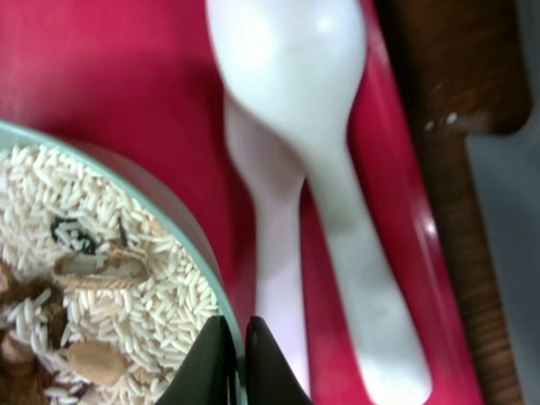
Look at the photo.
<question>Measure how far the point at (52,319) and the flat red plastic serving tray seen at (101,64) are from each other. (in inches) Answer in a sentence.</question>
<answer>My estimate is 2.9 in.</answer>
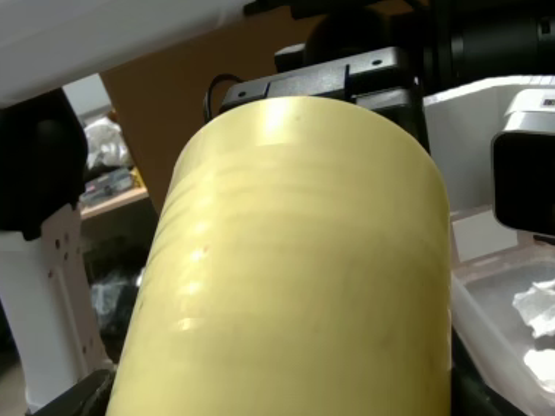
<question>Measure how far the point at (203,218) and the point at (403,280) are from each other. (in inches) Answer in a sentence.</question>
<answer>My estimate is 1.4 in.</answer>
